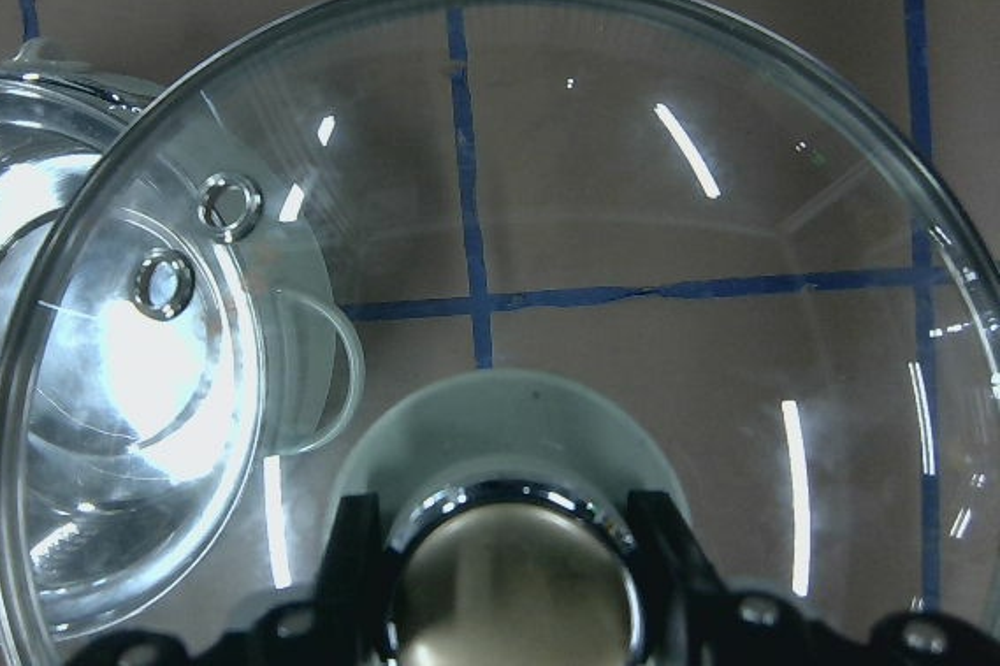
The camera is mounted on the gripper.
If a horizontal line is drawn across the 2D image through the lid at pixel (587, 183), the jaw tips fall below it.
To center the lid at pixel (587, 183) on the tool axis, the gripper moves 0.065 m right and 0.059 m up.
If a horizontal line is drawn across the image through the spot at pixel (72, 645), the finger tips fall above it.
